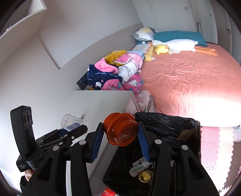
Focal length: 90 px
- camera proximity the surface at (83, 58) vs the orange ribbed cap located at (120, 130): The orange ribbed cap located at (120, 130)
- the surface at (177, 103) distance from lens: 26.6 in
- the surface at (84, 76) depth estimate: 28.5 in
- depth of the surface at (139, 58): 35.9 in
- estimated depth of the surface at (169, 137): 17.8 in
- lens-to-surface at (60, 118) distance: 20.2 in
- the surface at (169, 98) z distance from camera: 27.1 in
- distance from the surface at (60, 118) to the orange ribbed cap located at (120, 130): 23.0 in
